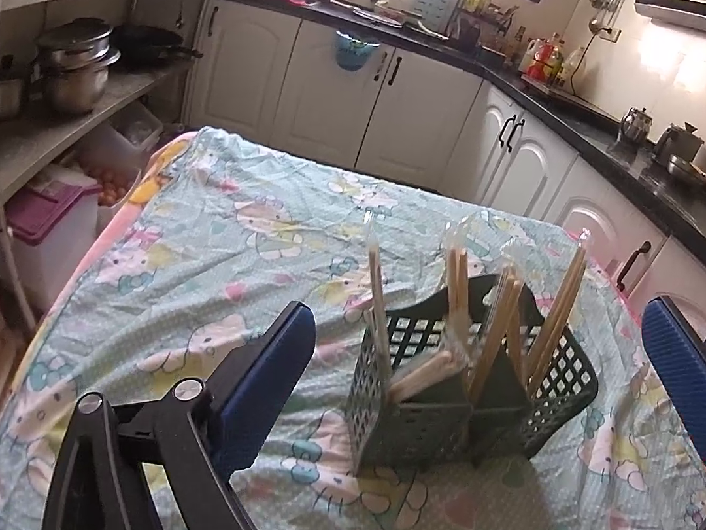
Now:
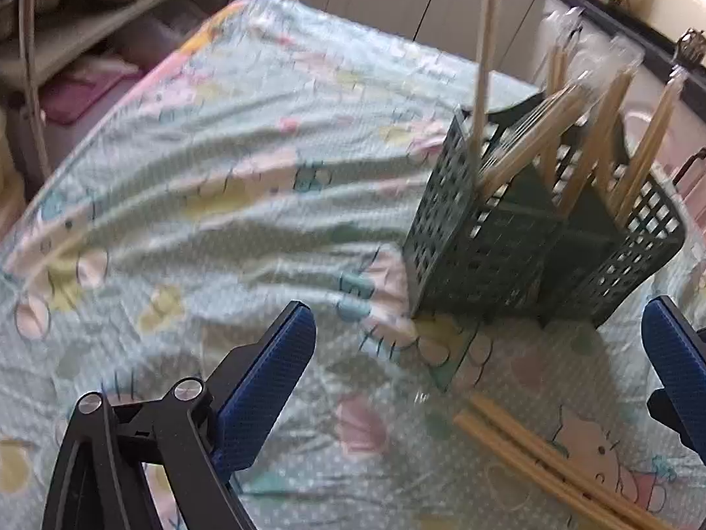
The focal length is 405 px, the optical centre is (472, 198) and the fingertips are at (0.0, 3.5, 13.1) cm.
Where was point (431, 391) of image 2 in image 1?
out of view
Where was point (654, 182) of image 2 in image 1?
[570, 335]
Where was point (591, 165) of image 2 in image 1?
[500, 340]
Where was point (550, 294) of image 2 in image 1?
[479, 441]
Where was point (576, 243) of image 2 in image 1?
[489, 415]
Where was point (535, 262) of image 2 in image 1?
[454, 430]
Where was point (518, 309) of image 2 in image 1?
[450, 456]
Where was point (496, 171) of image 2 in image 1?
[402, 382]
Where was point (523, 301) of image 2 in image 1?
[456, 448]
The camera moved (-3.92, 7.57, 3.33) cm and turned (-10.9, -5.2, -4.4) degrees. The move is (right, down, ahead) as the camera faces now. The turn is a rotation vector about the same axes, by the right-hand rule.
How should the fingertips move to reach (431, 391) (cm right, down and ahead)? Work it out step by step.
Match in image 1: out of view, so can't triangulate
Depth ~ 22.0 cm
Right of the camera ~ -2.5 cm
Down from the camera ~ 11.5 cm
From the fingertips = (right, down, depth) - fingertips = (-2.5, 11.5, 22.0) - (0.0, 3.5, 13.1) = (-2.5, 8.0, 8.9) cm
Between the fingers? no
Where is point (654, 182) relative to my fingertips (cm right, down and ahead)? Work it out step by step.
Match in image 1: (570, 335)
Lens distortion: too large to triangulate
Depth ~ 30.1 cm
Right of the camera ~ 14.6 cm
Down from the camera ~ -1.2 cm
From the fingertips = (right, down, depth) - fingertips = (14.6, -1.2, 30.1) - (0.0, 3.5, 13.1) = (14.6, -4.7, 17.0) cm
Between the fingers? no
